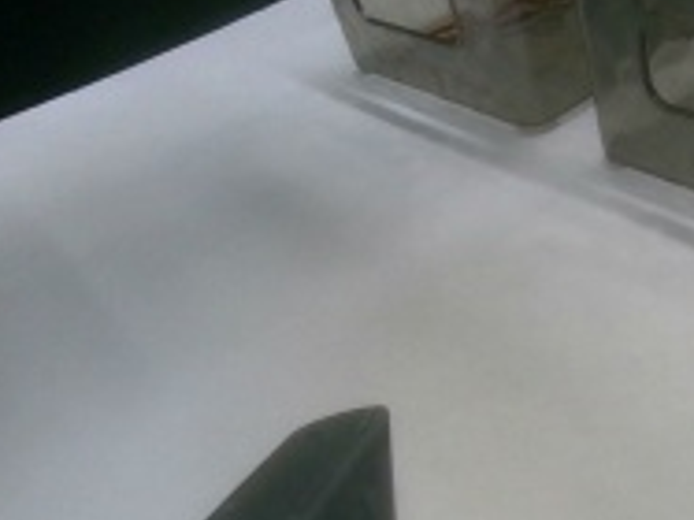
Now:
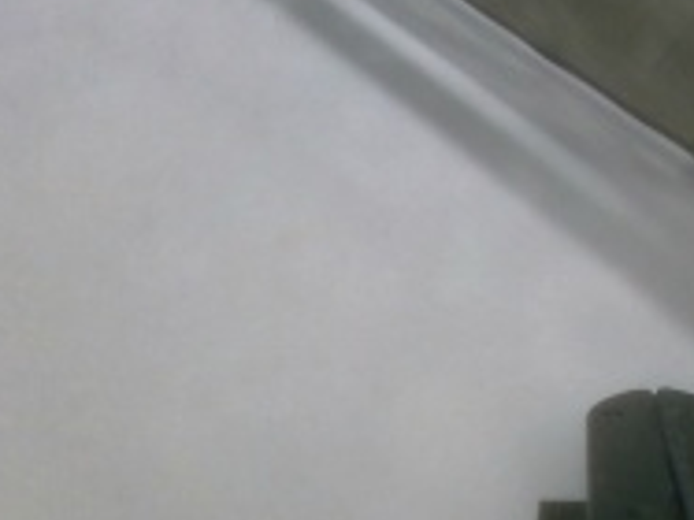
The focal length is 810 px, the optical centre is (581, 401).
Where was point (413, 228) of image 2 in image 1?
out of view
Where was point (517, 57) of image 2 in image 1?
out of view
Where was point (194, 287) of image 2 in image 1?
[642, 357]
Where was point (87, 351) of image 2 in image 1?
[587, 389]
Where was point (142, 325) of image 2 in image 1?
[616, 375]
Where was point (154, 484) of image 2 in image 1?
[642, 445]
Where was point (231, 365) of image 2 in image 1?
[674, 390]
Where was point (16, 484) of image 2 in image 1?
[561, 450]
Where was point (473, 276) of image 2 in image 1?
out of view
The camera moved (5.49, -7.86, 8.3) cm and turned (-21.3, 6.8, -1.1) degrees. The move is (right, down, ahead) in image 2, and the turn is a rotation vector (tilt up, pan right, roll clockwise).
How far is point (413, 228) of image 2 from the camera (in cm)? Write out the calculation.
In image 1: out of view, so can't triangulate
Depth by eye: about 13.3 cm
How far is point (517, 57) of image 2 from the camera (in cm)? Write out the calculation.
In image 1: out of view, so can't triangulate
Depth by eye: about 14.4 cm
